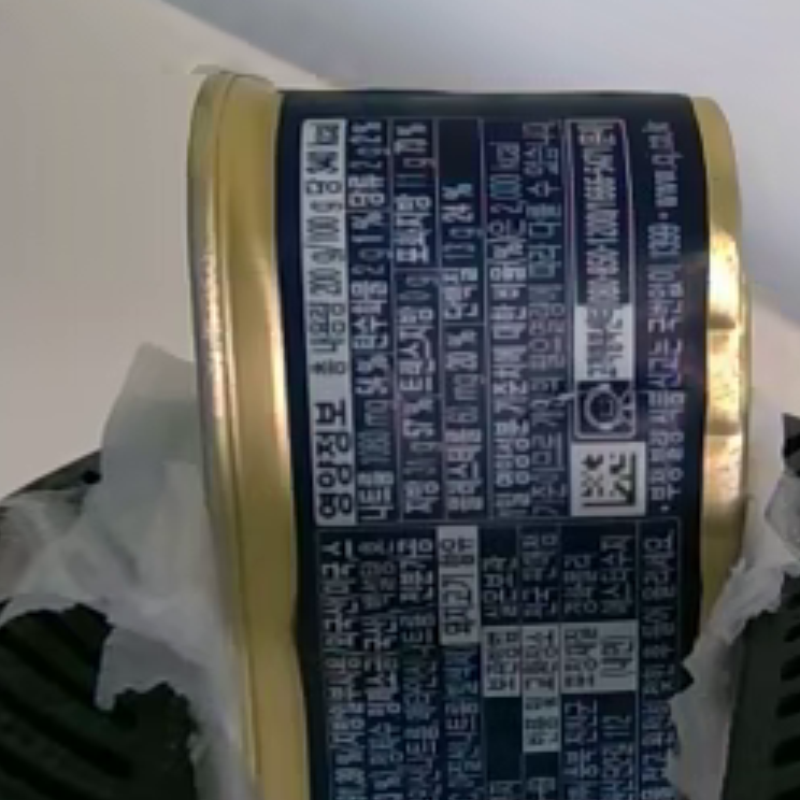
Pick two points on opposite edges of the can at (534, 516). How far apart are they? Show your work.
Real size ≈ 4.4 cm
Edge pixels: (221, 541), (739, 501)
Size in pixels = √((739 - 221)² + (541 - 501)²) = 520 px
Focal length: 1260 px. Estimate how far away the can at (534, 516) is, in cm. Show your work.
Distance = focal length · real size / size in pixels = 1260 · 4.4 / 520 = 10.7 cm
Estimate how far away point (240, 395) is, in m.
0.104
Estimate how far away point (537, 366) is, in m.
0.107
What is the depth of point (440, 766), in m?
0.113
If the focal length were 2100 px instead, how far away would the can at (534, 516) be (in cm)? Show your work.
Distance = focal length · real size / size in pixels = 2100 · 4.4 / 520 = 17.8 cm
